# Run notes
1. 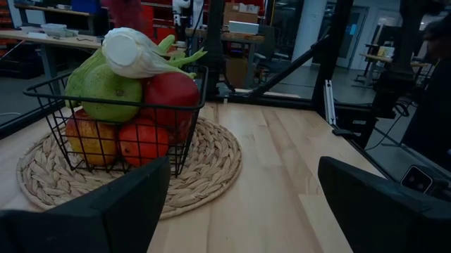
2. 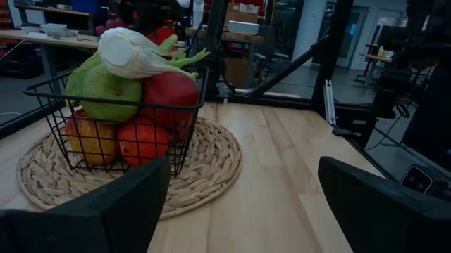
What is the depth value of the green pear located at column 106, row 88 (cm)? Maybe 27.8 cm.
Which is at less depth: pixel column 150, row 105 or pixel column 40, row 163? Pixel column 150, row 105 is nearer the lens.
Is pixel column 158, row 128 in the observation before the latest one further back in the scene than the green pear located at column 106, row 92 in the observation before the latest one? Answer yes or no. Yes
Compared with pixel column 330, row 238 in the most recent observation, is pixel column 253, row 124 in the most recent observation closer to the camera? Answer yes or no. No
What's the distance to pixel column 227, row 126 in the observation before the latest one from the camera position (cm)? Somewhere near 57.6 cm.
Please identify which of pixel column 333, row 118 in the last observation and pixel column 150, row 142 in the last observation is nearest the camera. Pixel column 150, row 142 in the last observation is the nearer one.
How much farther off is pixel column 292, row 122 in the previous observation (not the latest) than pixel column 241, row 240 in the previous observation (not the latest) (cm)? Just about 37.8 cm.
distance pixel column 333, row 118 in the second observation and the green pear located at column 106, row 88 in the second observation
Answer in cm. roughly 61.5 cm
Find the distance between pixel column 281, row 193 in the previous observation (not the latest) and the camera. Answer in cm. It's about 36.4 cm away.
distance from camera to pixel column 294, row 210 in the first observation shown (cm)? 32.9 cm.
